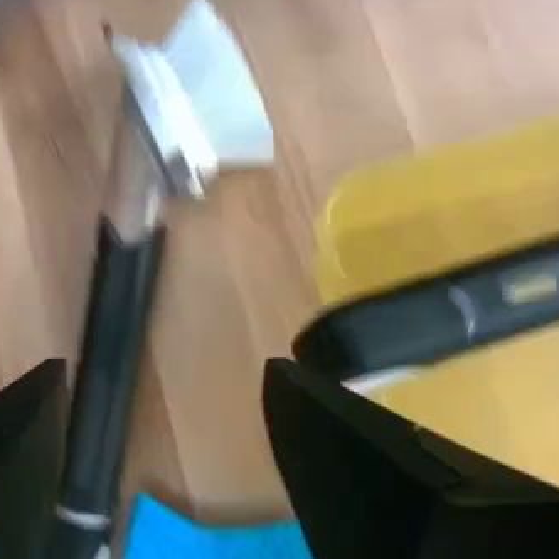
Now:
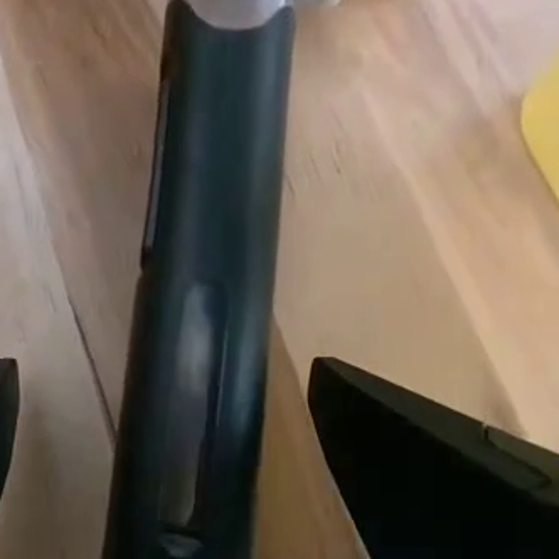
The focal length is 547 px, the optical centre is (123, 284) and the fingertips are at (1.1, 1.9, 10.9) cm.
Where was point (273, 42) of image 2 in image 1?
[146, 254]
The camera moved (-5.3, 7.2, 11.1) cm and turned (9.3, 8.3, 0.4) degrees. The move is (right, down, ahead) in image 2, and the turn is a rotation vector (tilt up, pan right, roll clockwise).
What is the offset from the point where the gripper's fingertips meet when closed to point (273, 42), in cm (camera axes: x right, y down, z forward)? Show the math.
In image 1: (146, 254)
Lens distortion: small
With the camera's turn undone = (146, 254) rotated by (-9.3, -8.3, -0.4) degrees = (66, 343)
Parallax in y = 343 - 42 = 301 px
Pixels from centre = 343 - 284 = 59 px
Depth = (focal length · move down - pixels from centre · move ahead) / parallax = (547 · 7.2 - 59 · 11.1) / 301 = (3938.4 - 654.9) / 301 = 3283.5 / 301 = 10.9 cm
Right of the camera = (x - centre x) · depth / focal length = (273 - 123) · 10.9 / 547 = 3.0 cm
Down from the camera = (y - centre y) · depth / focal length = (42 - 284) · 10.9 / 547 = -4.8 cm
From the fingertips = (right, down, depth) - fingertips = (3.0, -4.8, 10.9) - (1.1, 1.9, 10.9) = (1.9, -6.7, 0.0) cm
Between the fingers? no
